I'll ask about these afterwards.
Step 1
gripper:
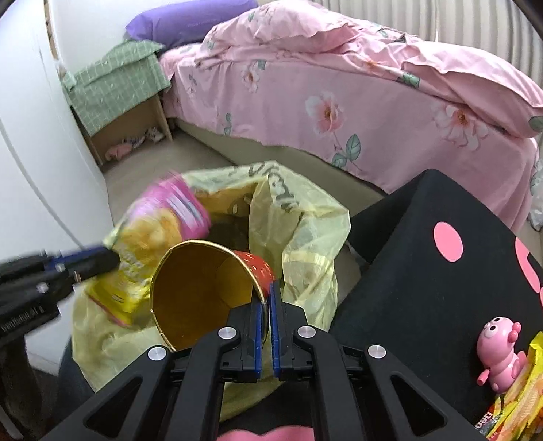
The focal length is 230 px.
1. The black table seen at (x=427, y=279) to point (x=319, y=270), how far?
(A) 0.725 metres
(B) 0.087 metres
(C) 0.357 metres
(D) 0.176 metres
(B) 0.087 metres
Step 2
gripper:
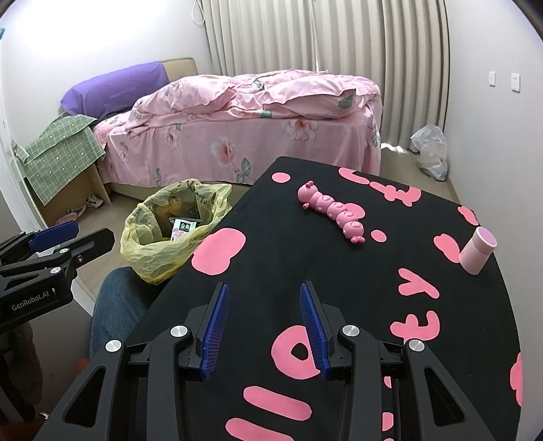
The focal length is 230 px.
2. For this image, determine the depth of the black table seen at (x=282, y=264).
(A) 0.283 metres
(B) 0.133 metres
(A) 0.283 metres
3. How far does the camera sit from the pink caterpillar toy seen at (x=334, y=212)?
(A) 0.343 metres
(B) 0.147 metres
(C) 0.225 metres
(A) 0.343 metres
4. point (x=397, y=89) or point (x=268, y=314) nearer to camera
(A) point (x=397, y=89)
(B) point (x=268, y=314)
(B) point (x=268, y=314)
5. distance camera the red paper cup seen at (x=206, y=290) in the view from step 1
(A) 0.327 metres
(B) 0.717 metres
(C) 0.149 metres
(C) 0.149 metres
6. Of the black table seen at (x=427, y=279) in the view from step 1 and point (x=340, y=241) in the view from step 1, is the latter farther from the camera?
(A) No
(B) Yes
(B) Yes
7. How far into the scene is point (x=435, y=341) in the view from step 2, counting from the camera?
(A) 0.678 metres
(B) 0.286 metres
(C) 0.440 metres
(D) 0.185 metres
(D) 0.185 metres
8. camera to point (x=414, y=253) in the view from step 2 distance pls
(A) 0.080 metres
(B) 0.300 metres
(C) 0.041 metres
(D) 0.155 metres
(B) 0.300 metres
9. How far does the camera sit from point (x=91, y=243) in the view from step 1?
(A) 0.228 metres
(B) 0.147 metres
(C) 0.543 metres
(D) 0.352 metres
(C) 0.543 metres
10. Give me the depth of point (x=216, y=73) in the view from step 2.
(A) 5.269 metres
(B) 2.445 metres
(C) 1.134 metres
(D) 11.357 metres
(B) 2.445 metres
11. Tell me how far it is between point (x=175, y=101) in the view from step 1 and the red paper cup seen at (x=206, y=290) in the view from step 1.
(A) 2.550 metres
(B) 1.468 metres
(B) 1.468 metres
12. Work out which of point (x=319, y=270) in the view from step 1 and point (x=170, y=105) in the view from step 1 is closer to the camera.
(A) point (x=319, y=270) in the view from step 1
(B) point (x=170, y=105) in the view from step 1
(A) point (x=319, y=270) in the view from step 1
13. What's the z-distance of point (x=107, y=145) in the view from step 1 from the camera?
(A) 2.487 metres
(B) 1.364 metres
(B) 1.364 metres
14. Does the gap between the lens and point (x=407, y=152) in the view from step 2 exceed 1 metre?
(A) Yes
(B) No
(A) Yes
